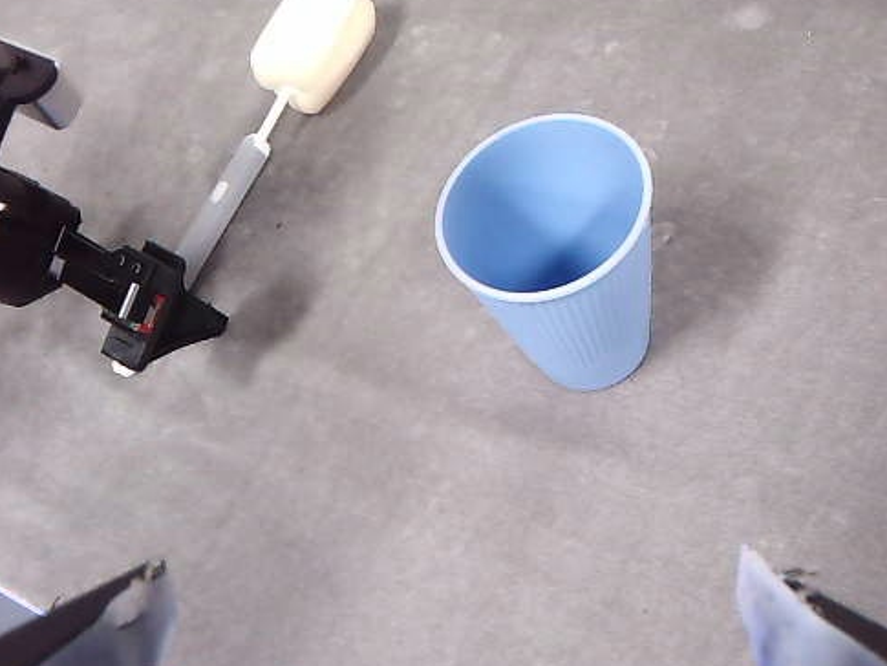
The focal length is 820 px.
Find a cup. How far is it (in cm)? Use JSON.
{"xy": [551, 244], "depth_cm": 36.9}
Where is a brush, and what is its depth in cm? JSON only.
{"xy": [231, 180], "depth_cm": 50.3}
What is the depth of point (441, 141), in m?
0.477
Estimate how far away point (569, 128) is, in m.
0.316
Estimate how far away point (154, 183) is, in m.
0.538
